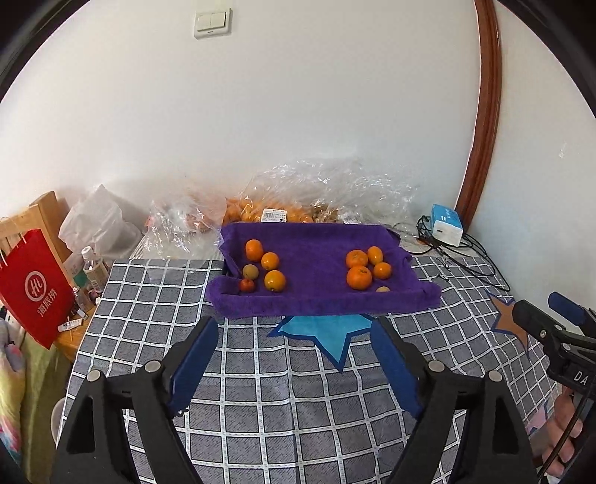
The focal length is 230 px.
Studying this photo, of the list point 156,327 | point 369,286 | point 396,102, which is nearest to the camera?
point 156,327

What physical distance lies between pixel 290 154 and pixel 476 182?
60.7 cm

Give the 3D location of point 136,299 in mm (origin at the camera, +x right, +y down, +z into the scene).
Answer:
(-269, 70, 318)

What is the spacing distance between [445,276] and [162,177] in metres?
0.739

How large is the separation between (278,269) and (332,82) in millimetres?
461

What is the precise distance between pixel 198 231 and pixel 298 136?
328 millimetres

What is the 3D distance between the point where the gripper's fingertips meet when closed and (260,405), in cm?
16.3

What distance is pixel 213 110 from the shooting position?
0.444 meters

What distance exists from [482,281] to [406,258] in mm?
244

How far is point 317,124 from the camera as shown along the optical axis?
488 millimetres

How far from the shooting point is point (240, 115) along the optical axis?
18.14 inches

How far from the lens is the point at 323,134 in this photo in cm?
50.5

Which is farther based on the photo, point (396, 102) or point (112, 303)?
point (396, 102)

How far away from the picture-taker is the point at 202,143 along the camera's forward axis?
49.1 centimetres

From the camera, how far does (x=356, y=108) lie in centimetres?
46.6

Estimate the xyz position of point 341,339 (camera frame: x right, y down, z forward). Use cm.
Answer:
(6.6, 11.4, 30.0)

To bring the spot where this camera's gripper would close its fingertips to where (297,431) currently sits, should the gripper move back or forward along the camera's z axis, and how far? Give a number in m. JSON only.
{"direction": "forward", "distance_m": 0.065}

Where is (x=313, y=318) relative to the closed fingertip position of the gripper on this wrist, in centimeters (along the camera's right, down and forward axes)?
(2.8, 5.4, 19.8)

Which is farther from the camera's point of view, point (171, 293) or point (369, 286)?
point (369, 286)

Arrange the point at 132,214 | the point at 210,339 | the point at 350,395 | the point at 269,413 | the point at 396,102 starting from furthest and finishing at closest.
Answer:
the point at 132,214 → the point at 396,102 → the point at 350,395 → the point at 269,413 → the point at 210,339

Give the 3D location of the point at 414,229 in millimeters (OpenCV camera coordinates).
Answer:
(315, -74, 535)

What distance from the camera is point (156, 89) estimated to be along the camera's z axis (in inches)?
14.81

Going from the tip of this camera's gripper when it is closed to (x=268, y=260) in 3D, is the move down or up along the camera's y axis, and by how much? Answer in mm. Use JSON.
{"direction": "up", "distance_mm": 32}

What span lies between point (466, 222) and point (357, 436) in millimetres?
753

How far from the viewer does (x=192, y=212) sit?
0.438 metres

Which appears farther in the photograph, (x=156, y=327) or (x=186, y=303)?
(x=186, y=303)

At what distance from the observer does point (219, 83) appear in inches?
15.85
